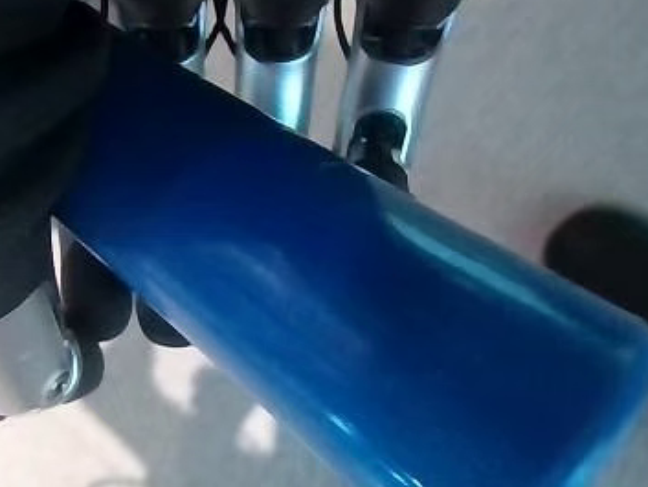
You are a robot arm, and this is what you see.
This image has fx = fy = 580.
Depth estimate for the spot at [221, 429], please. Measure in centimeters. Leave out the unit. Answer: 36.5
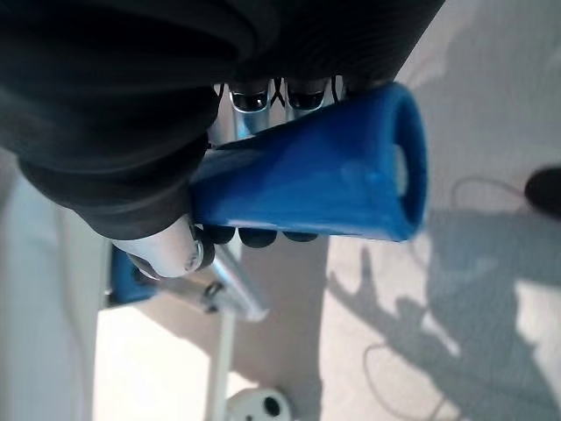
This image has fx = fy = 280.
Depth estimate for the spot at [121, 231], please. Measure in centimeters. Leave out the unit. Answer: 7.4
